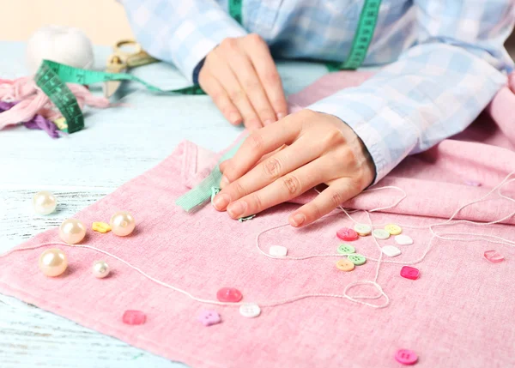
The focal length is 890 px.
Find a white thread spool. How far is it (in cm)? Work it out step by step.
Location: (59, 47)
Edge pixels: (27, 47), (92, 48)
Size in pixels = sqrt((92 - 27)^2 + (48 - 47)^2) = 65 px
True size: about 8.0 cm
Depth = focal length * true size / size in pixels = 890 * 8.0 / 65 = 109.5 cm
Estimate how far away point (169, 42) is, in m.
1.15
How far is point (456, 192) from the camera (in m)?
0.86
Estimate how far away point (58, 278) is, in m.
0.74
